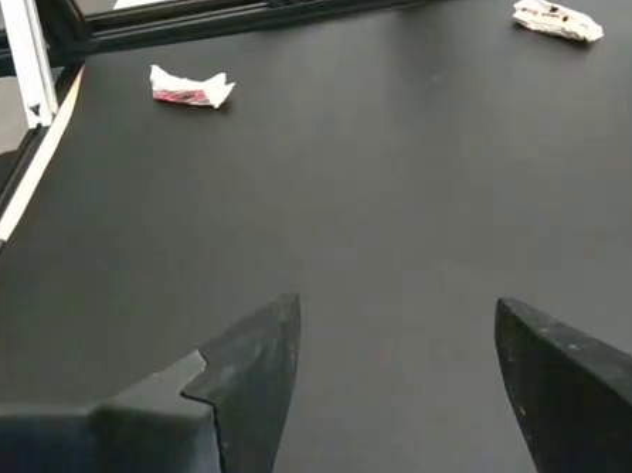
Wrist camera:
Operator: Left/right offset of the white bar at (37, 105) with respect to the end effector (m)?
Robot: Left by 0.295m
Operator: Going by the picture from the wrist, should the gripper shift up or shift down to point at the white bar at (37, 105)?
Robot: Up
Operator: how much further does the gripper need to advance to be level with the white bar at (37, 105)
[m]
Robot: 0.319m
